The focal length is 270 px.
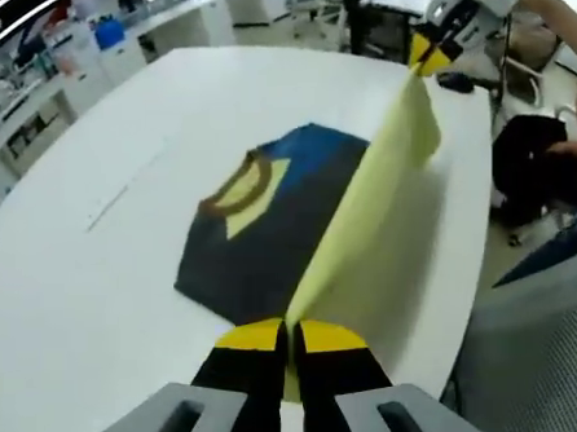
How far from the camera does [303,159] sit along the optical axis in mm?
404

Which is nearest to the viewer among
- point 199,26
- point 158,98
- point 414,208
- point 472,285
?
point 472,285

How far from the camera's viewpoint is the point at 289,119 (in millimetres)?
489

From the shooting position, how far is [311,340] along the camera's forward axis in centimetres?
9.5

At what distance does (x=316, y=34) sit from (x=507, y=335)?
3.522 m

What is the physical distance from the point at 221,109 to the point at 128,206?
0.286 meters

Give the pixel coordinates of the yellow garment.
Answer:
(361, 224)

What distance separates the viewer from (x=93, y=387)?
0.238 m

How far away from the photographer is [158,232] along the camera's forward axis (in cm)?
37.6

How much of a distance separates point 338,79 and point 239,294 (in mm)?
506

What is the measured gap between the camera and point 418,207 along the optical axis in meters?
0.336

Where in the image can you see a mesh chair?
[550,339]

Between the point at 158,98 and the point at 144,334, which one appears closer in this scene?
the point at 144,334

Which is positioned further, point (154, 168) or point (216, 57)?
point (216, 57)

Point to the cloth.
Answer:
[414,123]

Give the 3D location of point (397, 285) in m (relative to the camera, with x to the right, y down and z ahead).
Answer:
(0.121, 0.078, 0.282)

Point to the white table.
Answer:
(57, 290)

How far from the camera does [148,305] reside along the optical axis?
30.7 cm

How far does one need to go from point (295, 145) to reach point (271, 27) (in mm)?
3867

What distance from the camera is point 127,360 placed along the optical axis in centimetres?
26.4

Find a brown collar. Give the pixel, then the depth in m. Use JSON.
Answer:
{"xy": [241, 188], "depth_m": 0.393}

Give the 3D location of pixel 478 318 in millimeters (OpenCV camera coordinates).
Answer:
(214, 120, 242)
